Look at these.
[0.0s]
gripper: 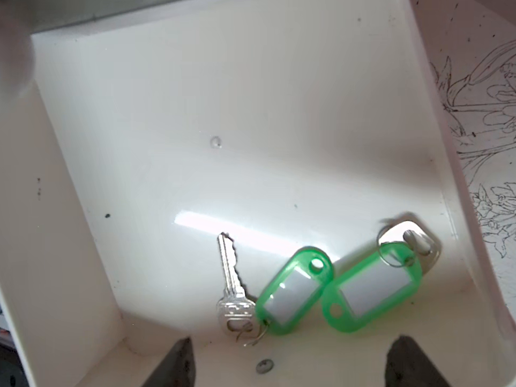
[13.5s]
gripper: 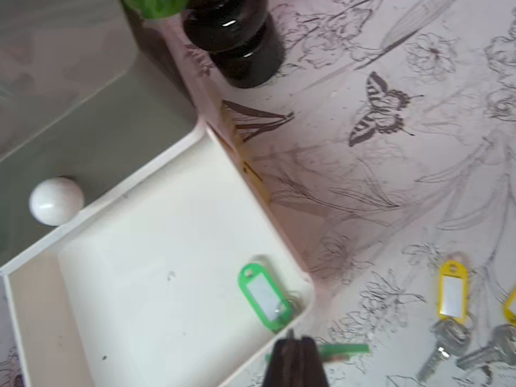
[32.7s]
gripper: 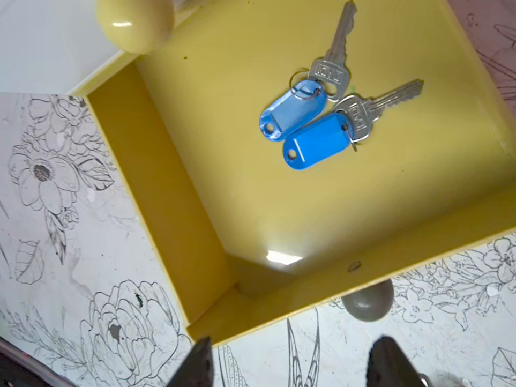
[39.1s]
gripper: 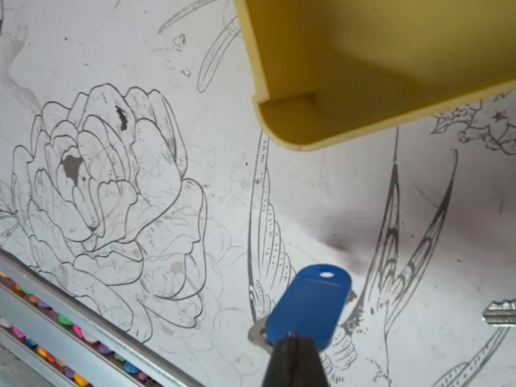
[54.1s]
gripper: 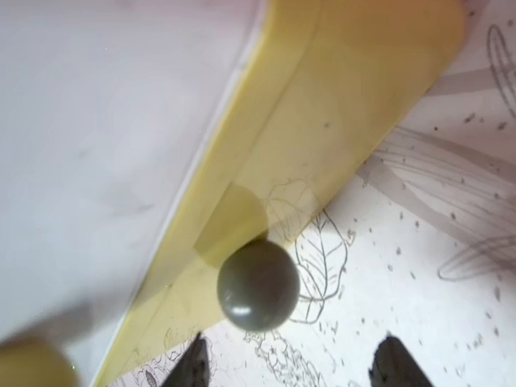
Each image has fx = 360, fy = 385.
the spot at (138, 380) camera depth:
37.1 centimetres
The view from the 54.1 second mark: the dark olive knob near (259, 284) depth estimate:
11.9 centimetres
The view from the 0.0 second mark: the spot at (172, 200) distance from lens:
18.0 centimetres
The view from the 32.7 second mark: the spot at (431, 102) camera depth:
18.8 centimetres
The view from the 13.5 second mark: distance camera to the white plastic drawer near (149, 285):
31.7 centimetres
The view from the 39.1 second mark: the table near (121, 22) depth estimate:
18.1 centimetres
